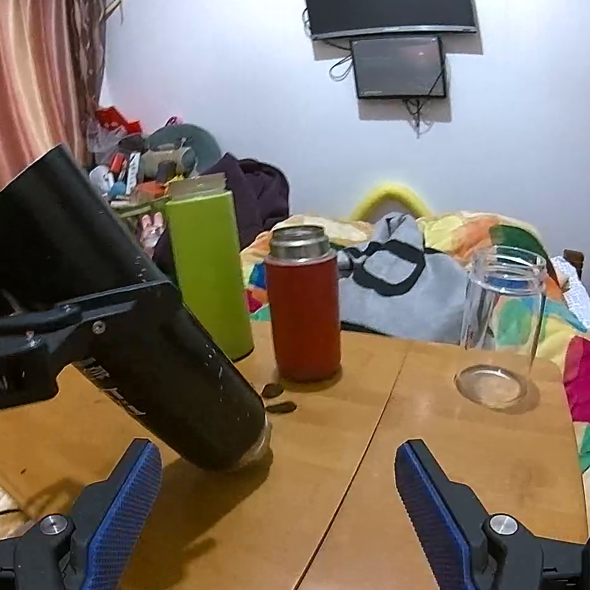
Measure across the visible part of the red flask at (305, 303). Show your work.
Physical size ≈ 5.7 cm
Opposite edges: (269, 306), (338, 302)
Size in pixels = sqrt((338 - 269)^2 + (306 - 302)^2) = 69 px
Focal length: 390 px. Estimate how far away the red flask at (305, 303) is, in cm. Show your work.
Distance from the camera = focal length * physical size / size in pixels = 390 * 5.7 / 69 = 32.2 cm
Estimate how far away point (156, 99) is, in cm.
184.6
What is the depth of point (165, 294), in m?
0.152
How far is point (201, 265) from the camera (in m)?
0.347
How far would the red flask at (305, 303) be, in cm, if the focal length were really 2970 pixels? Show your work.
Distance from the camera = focal length * physical size / size in pixels = 2970 * 5.7 / 69 = 245.3 cm
